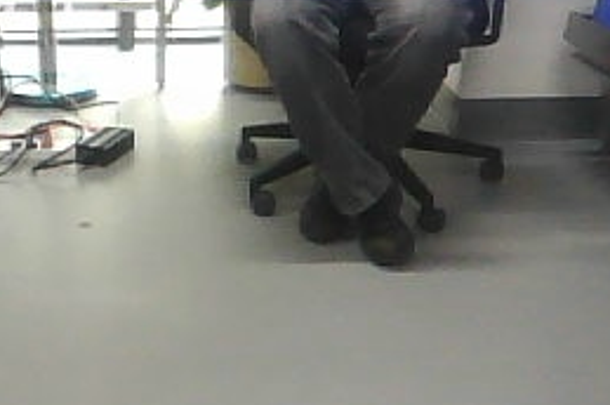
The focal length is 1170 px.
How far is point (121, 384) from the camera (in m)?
1.984
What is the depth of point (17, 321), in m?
2.152
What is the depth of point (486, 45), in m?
2.948
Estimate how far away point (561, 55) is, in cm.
291.9
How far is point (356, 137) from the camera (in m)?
2.387
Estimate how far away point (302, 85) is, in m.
2.220
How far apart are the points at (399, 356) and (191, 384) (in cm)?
37.2
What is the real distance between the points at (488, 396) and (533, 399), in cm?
6.8
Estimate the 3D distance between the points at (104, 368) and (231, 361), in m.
0.221
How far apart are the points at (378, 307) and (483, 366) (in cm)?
31.5
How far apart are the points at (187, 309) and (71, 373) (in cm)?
35.0
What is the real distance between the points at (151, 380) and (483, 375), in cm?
54.8
